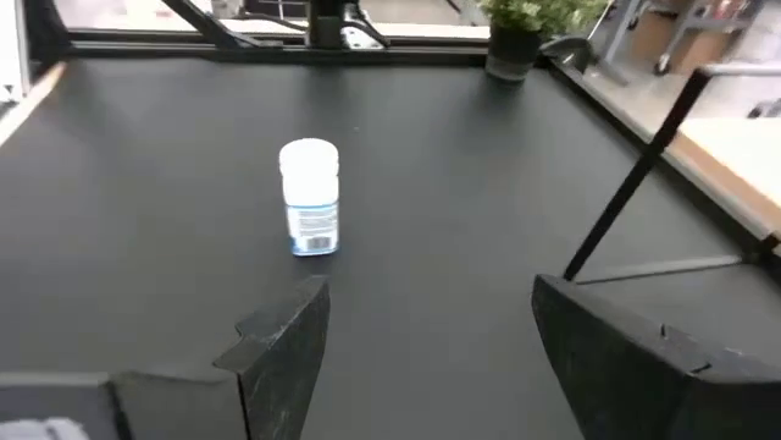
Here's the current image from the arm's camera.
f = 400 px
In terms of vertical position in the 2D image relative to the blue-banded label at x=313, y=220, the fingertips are further down.
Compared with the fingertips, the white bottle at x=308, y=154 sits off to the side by 7.0 centimeters to the left.
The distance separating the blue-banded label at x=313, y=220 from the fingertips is 19.9 centimeters.
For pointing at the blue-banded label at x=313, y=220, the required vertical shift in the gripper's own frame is down.
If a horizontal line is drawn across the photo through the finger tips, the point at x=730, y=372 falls below it.
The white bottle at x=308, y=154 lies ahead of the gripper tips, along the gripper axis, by 18.2 centimeters.
